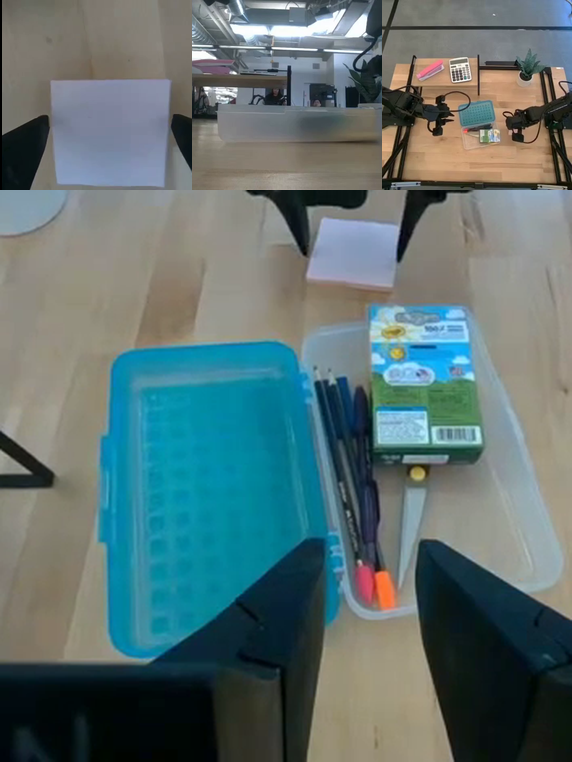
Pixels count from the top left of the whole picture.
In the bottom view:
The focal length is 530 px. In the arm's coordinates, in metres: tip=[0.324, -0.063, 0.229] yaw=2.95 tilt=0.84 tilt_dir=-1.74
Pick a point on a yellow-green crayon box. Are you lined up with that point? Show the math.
Yellow-green crayon box: pixel (425, 388)
Spot straight below the gripper: (354, 692)
Offset right in the picture ≈ 0.053 m
Offset up in the picture ≈ 0.188 m
Picture right, in the arm's axes = (cos(yaw), sin(yaw)) = (cos(2.95), sin(2.95)) = (-0.982, 0.190)
Picture up, in the arm's axes = (-sin(yaw), cos(yaw)) = (-0.190, -0.982)
Move = offset right · picture right + offset up · picture up = 0.053 · (-0.982, 0.190) + 0.188 · (-0.190, -0.982) = (-0.088, -0.175) m
Goal = tip + move = (0.324, -0.063) + (-0.088, -0.175) = (0.236, -0.238) m
Distance to move = √((-0.088)² + (-0.175)²) = 0.196 m
Lined up (within 0.02 m)? 0.196 ≥ 0.02, so no
